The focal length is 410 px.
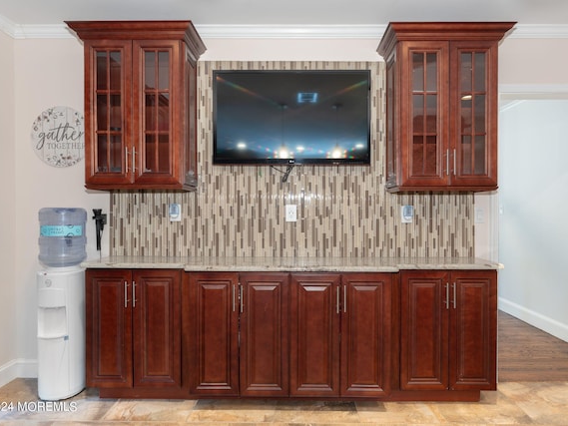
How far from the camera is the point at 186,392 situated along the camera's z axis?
8.89 ft

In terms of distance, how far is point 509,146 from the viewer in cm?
497

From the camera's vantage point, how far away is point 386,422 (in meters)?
2.46

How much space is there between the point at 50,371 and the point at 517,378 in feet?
11.0

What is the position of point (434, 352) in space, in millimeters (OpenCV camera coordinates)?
(978, 906, 2615)

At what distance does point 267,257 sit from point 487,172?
65.6 inches

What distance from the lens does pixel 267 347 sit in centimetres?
263

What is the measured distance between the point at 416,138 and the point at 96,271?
7.59 ft

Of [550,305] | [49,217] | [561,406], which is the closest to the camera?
[561,406]

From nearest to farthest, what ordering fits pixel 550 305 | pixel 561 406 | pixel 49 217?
1. pixel 561 406
2. pixel 49 217
3. pixel 550 305

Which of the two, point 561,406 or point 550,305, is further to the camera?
point 550,305

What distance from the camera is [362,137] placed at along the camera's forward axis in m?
3.00

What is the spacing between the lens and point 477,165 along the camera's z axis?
2728mm

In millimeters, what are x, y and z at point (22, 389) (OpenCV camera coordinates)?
(-1873, 1267, 2985)

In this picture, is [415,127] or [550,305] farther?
[550,305]

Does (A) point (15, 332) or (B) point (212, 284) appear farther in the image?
(A) point (15, 332)

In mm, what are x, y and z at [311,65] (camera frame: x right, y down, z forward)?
(216, -1133, 3124)

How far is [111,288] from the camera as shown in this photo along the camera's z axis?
271 centimetres

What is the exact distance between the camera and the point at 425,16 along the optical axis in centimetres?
293

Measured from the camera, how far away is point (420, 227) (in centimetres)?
310

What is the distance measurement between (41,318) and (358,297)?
2.11 meters

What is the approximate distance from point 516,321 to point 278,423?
3.37 meters

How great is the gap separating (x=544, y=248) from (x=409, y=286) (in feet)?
8.53
